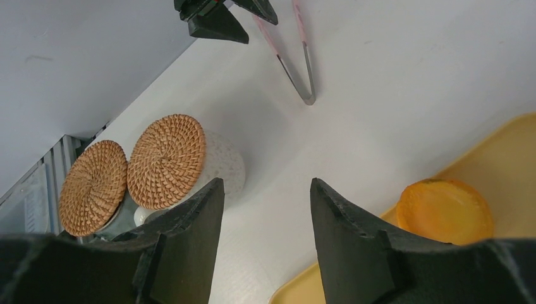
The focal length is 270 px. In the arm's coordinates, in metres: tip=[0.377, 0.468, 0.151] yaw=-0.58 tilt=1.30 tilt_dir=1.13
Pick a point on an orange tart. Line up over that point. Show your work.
Orange tart: at (444, 210)
Where the gripper would land: (331, 217)
Error right in the picture ≈ 0.093 m
Error up in the picture ≈ -0.004 m
Picture right, in the arm's axes = (cos(yaw), sin(yaw)) = (cos(-0.58), sin(-0.58)) = (0.836, -0.548)
Picture up, in the arm's axes = (-sin(yaw), cos(yaw)) = (0.548, 0.836)
Move = error right × picture right + error up × picture up = 0.093 × (0.836, -0.548) + (-0.004) × (0.548, 0.836) = (0.076, -0.054) m
New position = tip + move = (0.377, 0.468) + (0.076, -0.054) = (0.453, 0.414) m
Distance to move = √(0.076² + (-0.054)²) = 0.093 m
Lined up already (within 0.02 m)? 0.093 ≥ 0.02, so no
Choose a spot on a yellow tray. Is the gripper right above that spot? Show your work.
Yellow tray: at (505, 159)
Where the gripper would land: (331, 217)
Error right in the picture ≈ 0.148 m
Error up in the picture ≈ 0.037 m
Picture right, in the arm's axes = (cos(yaw), sin(yaw)) = (cos(-0.58), sin(-0.58)) = (0.836, -0.548)
Picture up, in the arm's axes = (-sin(yaw), cos(yaw)) = (0.548, 0.836)
Move = error right × picture right + error up × picture up = 0.148 × (0.836, -0.548) + 0.037 × (0.548, 0.836) = (0.144, -0.050) m
New position = tip + move = (0.377, 0.468) + (0.144, -0.050) = (0.521, 0.418) m
Distance to move = √(0.144² + (-0.050)²) = 0.152 m
Lined up (within 0.02 m)? 0.152 ≥ 0.02, so no
